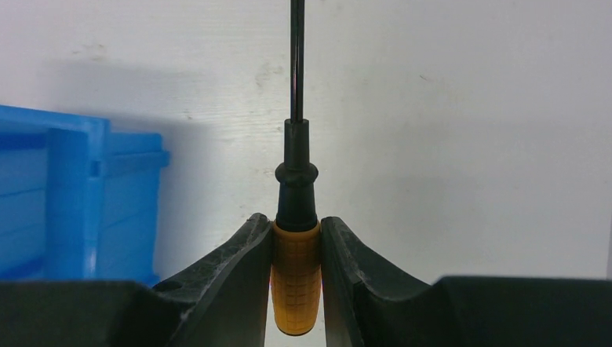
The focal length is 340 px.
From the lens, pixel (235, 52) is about 0.332 m away.
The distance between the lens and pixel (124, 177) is 0.278 m.
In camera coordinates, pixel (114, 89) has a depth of 0.346 m.
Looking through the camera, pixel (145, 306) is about 0.036 m away.
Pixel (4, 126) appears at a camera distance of 0.307 m.
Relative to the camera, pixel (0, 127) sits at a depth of 0.303 m.
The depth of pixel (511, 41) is 0.311 m.
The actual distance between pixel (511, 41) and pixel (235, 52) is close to 0.258 m.
